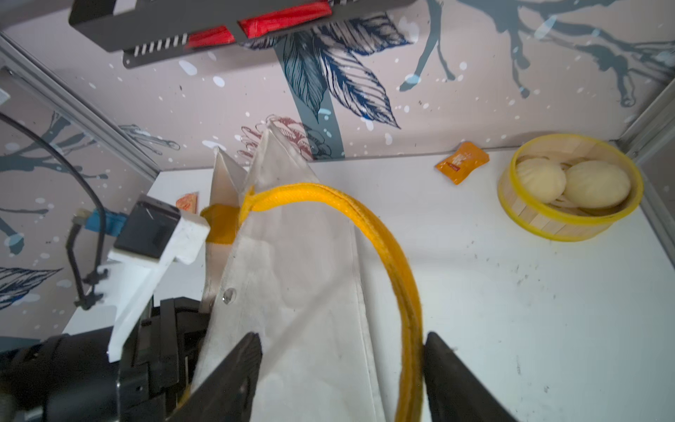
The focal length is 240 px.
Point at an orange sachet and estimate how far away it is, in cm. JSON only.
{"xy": [461, 162], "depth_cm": 49.0}
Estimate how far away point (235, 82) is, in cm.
52.4
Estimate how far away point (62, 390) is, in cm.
13.5
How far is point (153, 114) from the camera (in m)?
0.614
